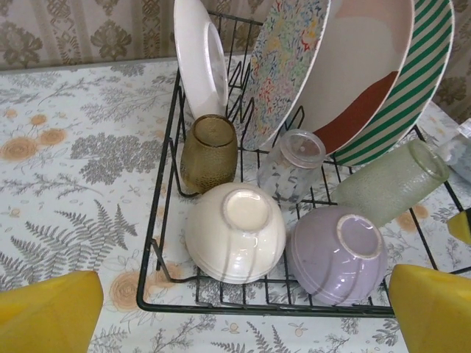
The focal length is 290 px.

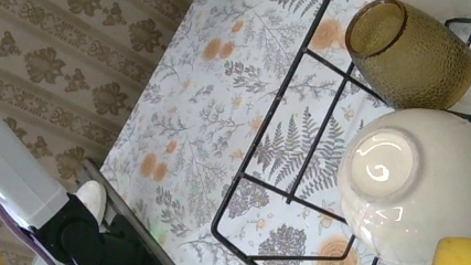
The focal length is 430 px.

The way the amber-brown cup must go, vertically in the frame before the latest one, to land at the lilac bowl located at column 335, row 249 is down.
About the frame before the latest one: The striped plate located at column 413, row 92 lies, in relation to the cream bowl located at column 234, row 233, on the right side of it in the image.
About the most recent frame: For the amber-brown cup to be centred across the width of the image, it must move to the left.
